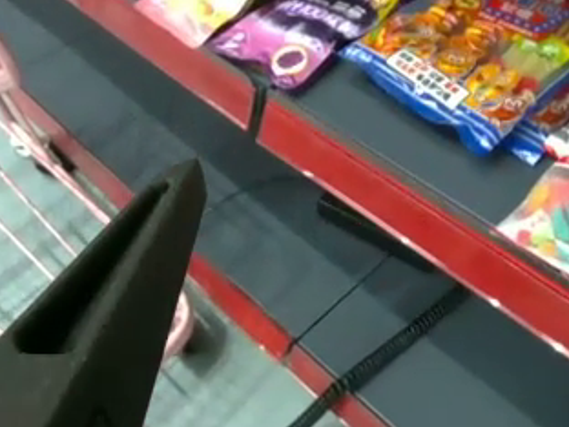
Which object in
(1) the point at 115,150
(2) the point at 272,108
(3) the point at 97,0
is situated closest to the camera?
(2) the point at 272,108

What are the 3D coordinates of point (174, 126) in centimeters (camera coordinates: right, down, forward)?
(-18.8, -15.3, 111.3)

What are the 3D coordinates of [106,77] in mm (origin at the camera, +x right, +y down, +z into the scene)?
(-330, -260, 1221)

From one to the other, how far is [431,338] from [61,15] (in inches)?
41.69

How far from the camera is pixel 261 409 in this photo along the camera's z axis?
880 millimetres

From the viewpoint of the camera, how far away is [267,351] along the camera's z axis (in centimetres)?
86.8

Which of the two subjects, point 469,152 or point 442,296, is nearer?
point 469,152

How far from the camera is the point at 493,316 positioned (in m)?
0.79

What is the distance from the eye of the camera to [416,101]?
0.44 metres

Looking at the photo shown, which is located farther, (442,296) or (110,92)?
(110,92)

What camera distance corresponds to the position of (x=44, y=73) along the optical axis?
1266mm

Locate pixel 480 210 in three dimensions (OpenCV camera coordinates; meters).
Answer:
(0.138, -0.002, 0.407)

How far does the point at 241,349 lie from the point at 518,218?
0.63 metres

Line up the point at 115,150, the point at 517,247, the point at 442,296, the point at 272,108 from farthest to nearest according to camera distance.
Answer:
the point at 115,150, the point at 442,296, the point at 272,108, the point at 517,247

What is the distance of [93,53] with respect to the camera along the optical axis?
1.27m

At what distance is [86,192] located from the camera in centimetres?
114.1

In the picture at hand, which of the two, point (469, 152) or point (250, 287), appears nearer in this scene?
point (469, 152)

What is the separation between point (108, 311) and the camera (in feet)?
0.30

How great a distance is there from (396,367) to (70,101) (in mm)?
797

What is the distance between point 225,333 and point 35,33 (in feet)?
2.62

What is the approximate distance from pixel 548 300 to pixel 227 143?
2.521ft

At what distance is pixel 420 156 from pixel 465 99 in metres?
0.05

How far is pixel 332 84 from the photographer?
508 millimetres
